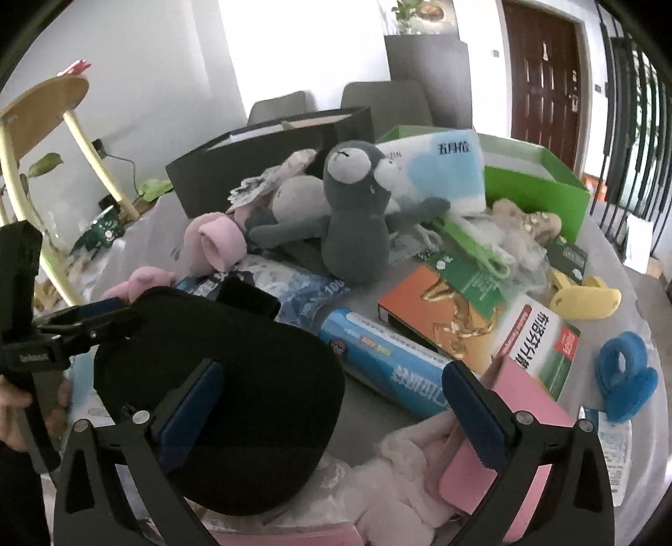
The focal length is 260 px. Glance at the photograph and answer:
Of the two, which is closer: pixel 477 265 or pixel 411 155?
pixel 477 265

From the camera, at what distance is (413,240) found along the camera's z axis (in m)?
0.237

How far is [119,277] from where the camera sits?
0.321m

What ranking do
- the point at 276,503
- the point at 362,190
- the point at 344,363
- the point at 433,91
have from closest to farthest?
1. the point at 276,503
2. the point at 344,363
3. the point at 362,190
4. the point at 433,91

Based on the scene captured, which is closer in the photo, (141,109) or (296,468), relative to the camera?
(296,468)

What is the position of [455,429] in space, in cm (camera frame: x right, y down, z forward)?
(5.1, 5.9, 8.7)

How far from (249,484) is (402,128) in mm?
504

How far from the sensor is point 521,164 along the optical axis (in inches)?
12.55

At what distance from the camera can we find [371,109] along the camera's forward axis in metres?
0.987

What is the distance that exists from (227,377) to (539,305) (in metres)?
0.215

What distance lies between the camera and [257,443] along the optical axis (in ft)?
0.307

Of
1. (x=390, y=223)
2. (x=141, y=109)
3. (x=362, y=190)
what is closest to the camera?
(x=362, y=190)

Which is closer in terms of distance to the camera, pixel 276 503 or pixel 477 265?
pixel 276 503

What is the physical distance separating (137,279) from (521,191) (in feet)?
1.401

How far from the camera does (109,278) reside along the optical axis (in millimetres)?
330

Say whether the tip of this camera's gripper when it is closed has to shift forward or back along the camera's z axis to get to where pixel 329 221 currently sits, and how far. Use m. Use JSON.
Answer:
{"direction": "forward", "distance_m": 0.074}

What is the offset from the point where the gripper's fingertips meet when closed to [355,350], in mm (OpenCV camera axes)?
(12, 0, 17)

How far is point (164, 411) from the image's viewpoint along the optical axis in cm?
6.5

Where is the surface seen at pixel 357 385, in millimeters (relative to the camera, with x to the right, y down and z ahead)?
(15, 61, 151)

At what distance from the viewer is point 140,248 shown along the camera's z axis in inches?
15.08

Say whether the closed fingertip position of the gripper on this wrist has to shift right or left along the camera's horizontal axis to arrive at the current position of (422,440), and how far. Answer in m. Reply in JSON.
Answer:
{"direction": "right", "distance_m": 0.037}

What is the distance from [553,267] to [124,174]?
4.095 ft

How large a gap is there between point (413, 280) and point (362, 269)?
0.041 m

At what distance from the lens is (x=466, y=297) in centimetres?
17.3

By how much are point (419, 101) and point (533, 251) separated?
1.092 meters

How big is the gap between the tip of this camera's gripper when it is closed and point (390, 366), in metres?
0.031

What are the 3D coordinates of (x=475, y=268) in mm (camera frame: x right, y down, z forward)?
(118, -15, 192)
